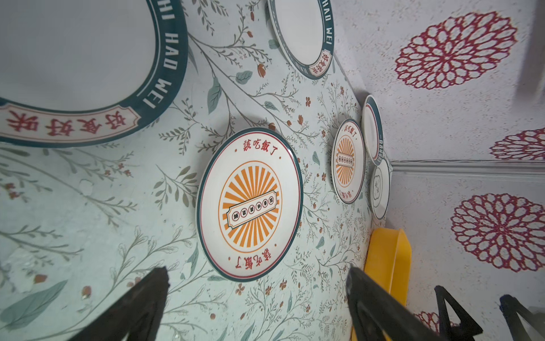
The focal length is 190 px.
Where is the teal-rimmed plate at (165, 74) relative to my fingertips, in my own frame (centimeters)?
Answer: 7.9 centimetres to the left, 8.3 centimetres up, 12.6 centimetres forward
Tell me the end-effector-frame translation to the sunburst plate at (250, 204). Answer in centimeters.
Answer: 0.6 centimetres to the left, 6.3 centimetres down, 14.3 centimetres forward
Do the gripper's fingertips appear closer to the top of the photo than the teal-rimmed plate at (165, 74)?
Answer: no
